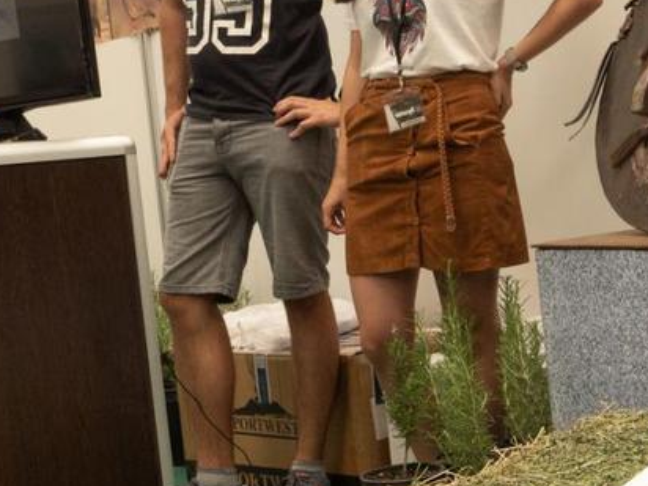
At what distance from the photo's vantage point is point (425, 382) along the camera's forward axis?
2891mm

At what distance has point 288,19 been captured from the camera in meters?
3.41

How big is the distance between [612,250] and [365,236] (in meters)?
0.70

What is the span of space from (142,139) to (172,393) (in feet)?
3.40

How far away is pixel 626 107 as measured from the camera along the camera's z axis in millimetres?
2606

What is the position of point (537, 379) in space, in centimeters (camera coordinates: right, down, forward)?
(37, 24, 281)

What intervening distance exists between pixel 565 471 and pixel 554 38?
1055 mm

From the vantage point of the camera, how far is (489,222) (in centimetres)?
301

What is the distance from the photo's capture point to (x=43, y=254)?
98.3 inches

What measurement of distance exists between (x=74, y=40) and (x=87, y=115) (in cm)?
283

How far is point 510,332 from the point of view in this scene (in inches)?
110

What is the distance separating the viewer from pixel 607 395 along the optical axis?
2.52 m

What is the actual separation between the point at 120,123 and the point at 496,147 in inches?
93.2

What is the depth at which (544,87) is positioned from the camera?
3.69 meters

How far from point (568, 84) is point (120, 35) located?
1778mm

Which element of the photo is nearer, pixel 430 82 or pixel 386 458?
pixel 430 82

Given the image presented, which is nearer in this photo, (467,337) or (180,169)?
(467,337)

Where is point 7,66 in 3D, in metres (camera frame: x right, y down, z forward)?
(-0.50, -0.28, 2.72)

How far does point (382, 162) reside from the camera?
3.01 meters

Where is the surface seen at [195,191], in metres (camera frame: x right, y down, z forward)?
(-0.27, -0.11, 3.53)
